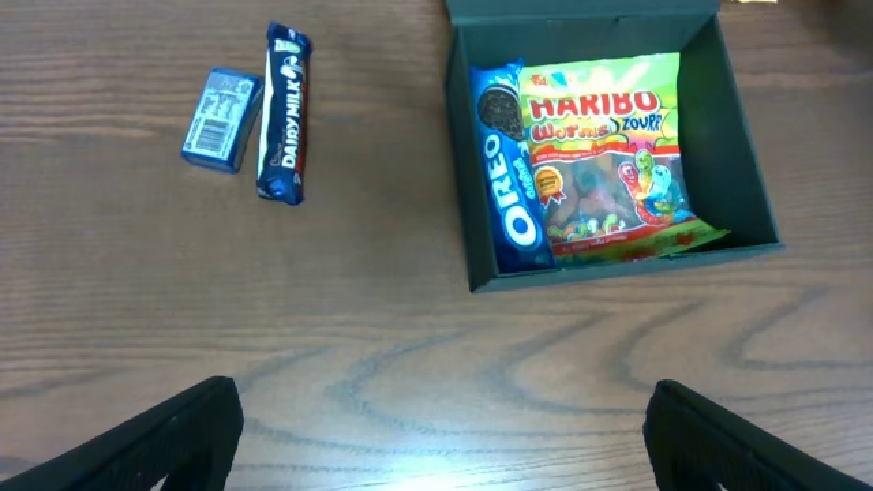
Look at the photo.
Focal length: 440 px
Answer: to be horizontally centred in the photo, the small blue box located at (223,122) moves right.
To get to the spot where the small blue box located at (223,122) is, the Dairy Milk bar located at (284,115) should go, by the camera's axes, 0.05 m left, 0.01 m down and 0.00 m back.
